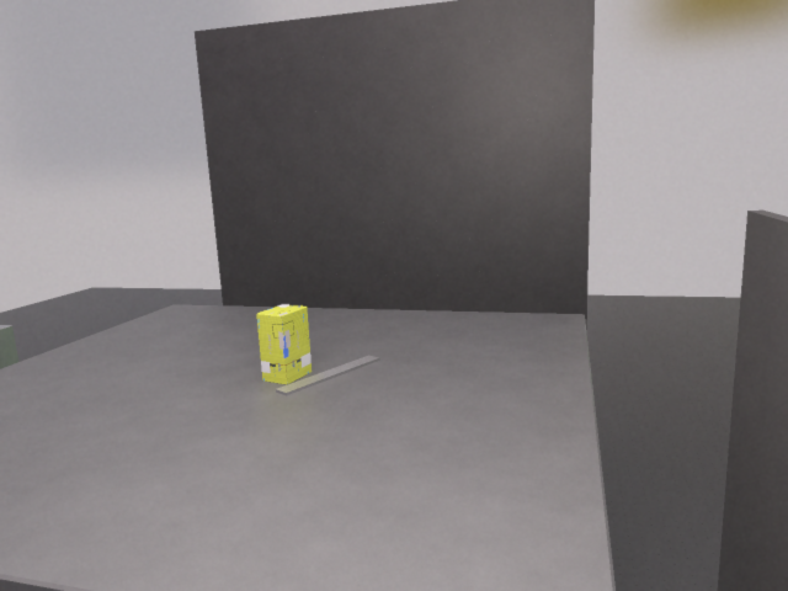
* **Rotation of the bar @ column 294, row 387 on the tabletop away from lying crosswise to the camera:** 48°
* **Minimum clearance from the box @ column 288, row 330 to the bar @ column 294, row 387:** 7 mm
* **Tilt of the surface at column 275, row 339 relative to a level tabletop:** 90°
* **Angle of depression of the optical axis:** 12°
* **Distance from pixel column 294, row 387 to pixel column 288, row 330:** 64 mm
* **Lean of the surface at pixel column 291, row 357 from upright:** 0°
